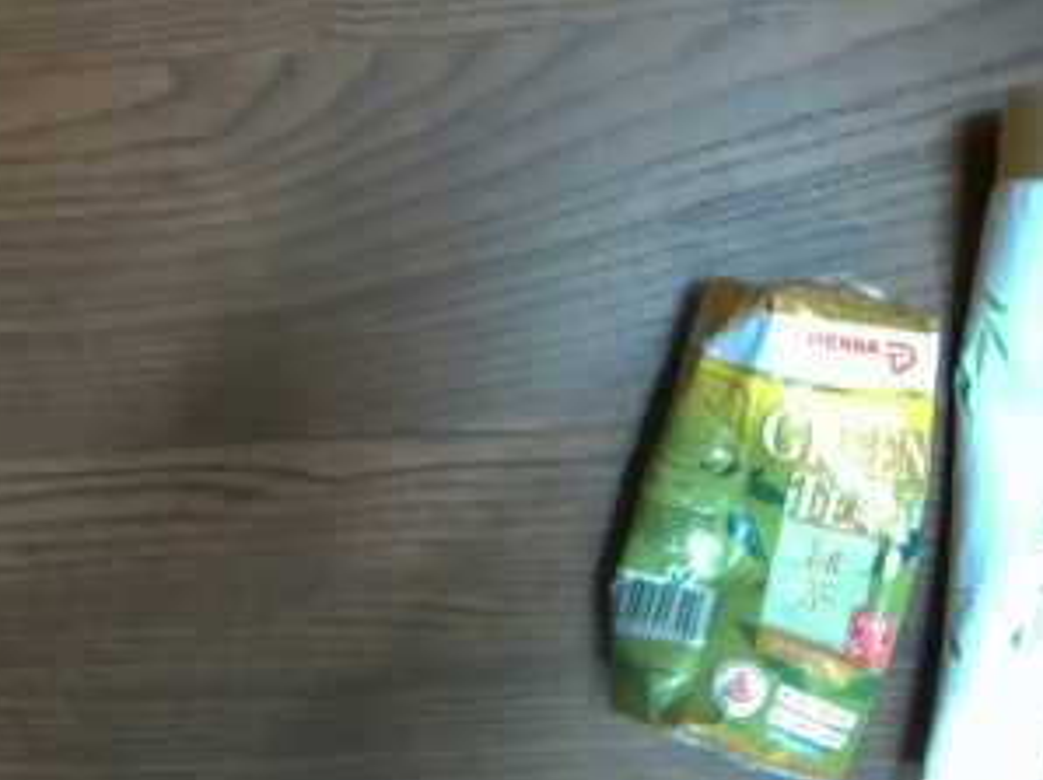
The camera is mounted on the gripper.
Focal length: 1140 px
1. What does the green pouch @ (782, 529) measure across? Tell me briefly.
Width-wise, the green pouch @ (782, 529) comes in at 0.08 m.
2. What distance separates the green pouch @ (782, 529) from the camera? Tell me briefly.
From the viewpoint of this photo, the green pouch @ (782, 529) is 0.31 m away.
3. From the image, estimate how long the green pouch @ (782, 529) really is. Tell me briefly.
Measured along its longest side, the green pouch @ (782, 529) is about 0.13 m.
